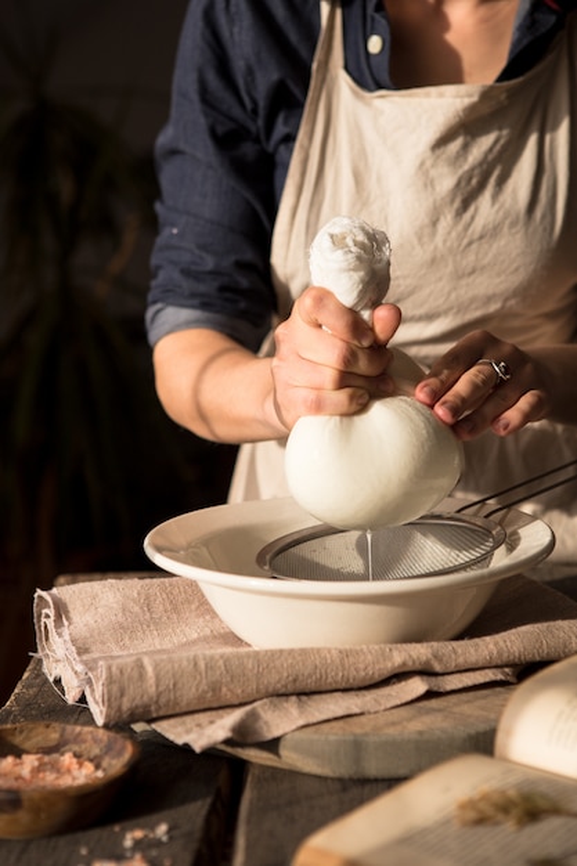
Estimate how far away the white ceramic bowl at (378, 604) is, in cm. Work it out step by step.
Edges: (143, 547), (554, 547)
Actual size ~ 26.3 cm
Apparent size = 554 - 143 = 411 px
Focal length ~ 2160 px
Distance = focal length * actual size / apparent size = 2160 * 26.3 / 411 = 138.2 cm
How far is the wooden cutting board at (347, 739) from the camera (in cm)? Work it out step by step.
Edges: (228, 752), (512, 686)
Actual size ~ 17.7 cm
Apparent size = sqrt((512 - 228)**2 + (752 - 686)**2) = 292 px
Distance = focal length * actual size / apparent size = 2160 * 17.7 / 292 = 130.9 cm
